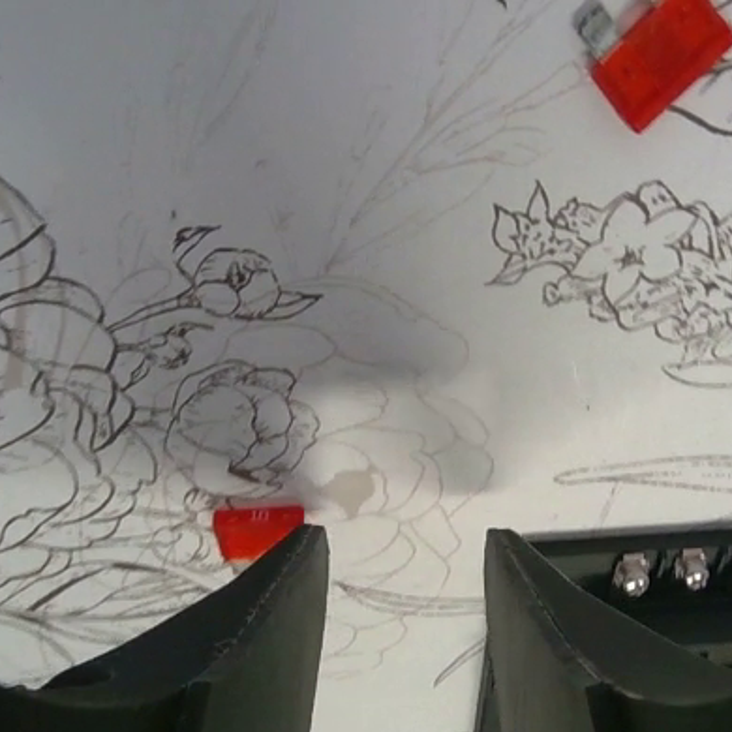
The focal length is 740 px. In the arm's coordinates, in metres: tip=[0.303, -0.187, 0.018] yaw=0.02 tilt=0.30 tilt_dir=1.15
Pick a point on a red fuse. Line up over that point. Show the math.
Red fuse: pixel (661, 47)
Where the gripper would land: (374, 505)
Error right in the image ≈ 0.046 m
Error up in the image ≈ 0.088 m
Image right, in the arm's axes = (cos(yaw), sin(yaw)) = (cos(0.02), sin(0.02)) = (1.000, 0.020)
Image up, in the arm's axes = (-sin(yaw), cos(yaw)) = (-0.020, 1.000)
Move = error right × image right + error up × image up = 0.046 × (1.000, 0.020) + 0.088 × (-0.020, 1.000) = (0.044, 0.089) m
Target = tip + move = (0.303, -0.187) + (0.044, 0.089) = (0.347, -0.098) m
Length of the move = √(0.044² + 0.089²) = 0.099 m
Lined up before moving (within 0.02 m)? 0.099 ≥ 0.02, so no
